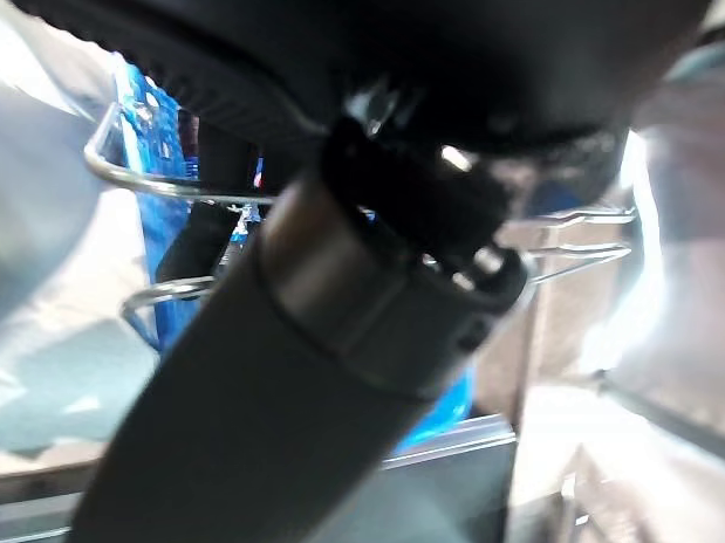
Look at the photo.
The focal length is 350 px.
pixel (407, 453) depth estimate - 21.4 in
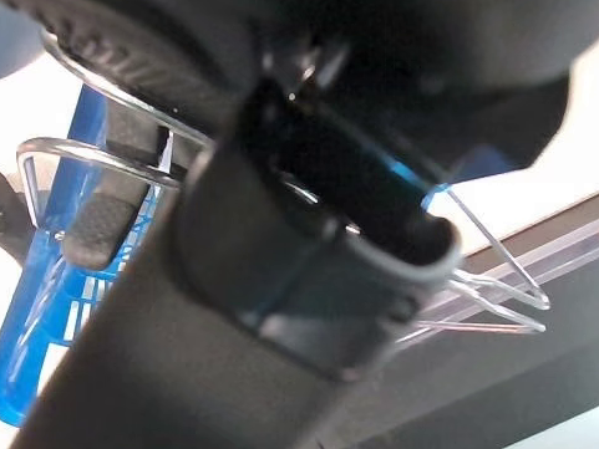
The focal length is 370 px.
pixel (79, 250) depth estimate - 4.3 in
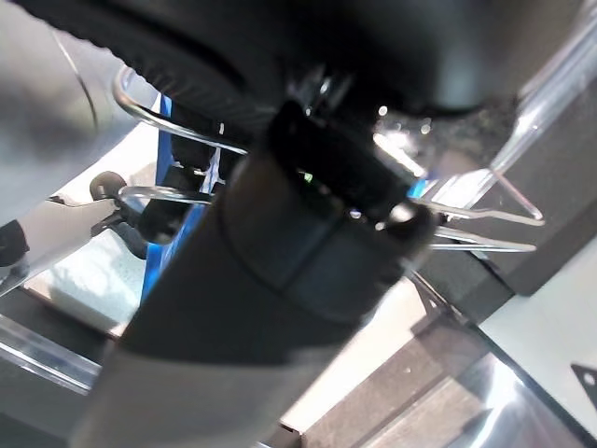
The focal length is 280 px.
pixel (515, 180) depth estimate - 16.5 in
